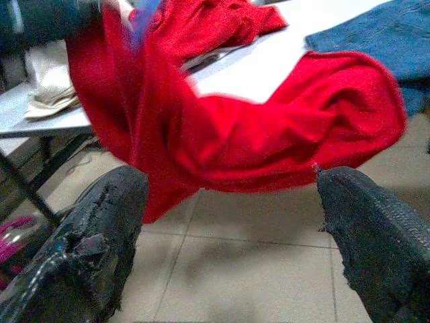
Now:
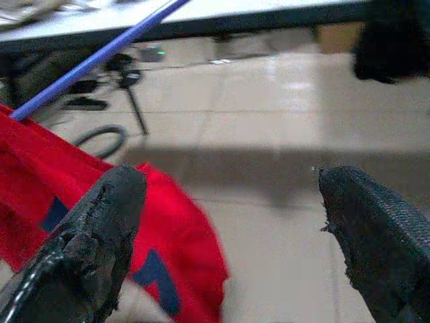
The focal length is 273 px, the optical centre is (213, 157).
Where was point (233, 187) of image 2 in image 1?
[239, 225]
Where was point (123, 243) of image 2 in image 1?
on the gripper
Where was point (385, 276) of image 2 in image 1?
on the gripper
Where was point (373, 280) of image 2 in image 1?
on the gripper
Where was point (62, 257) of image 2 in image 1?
on the gripper
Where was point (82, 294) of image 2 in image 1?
on the gripper
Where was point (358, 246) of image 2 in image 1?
on the gripper
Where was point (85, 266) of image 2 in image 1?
on the gripper
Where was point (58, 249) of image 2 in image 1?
on the gripper
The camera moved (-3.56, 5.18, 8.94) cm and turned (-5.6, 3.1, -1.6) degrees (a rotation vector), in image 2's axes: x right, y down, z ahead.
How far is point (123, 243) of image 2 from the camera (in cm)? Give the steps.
Same point in image 1: it moves with the camera, so can't triangulate
Estimated depth ~ 7.6 cm
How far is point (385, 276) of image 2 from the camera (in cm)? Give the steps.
Same point in image 1: it moves with the camera, so can't triangulate
Estimated depth ~ 6.6 cm
